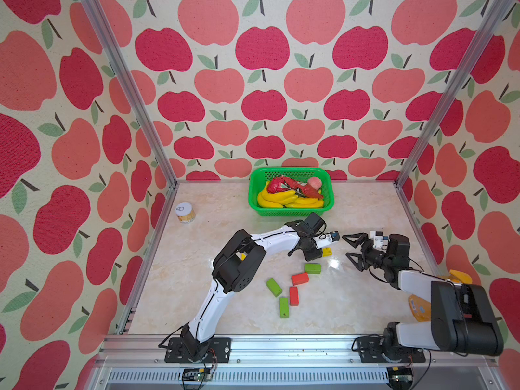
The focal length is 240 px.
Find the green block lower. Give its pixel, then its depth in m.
(284, 307), 0.825 m
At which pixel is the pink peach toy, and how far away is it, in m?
(316, 182), 1.134 m
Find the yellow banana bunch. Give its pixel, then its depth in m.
(290, 199), 1.047 m
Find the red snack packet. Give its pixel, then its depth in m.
(277, 184), 1.106 m
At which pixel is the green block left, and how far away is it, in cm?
(272, 284), 87.8 cm
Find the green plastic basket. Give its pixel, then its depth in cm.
(258, 176), 115.3 cm
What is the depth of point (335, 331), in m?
0.80
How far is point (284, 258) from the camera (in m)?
0.97
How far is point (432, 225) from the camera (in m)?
1.02
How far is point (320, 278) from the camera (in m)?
0.91
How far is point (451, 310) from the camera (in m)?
0.45
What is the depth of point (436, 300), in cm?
47.8
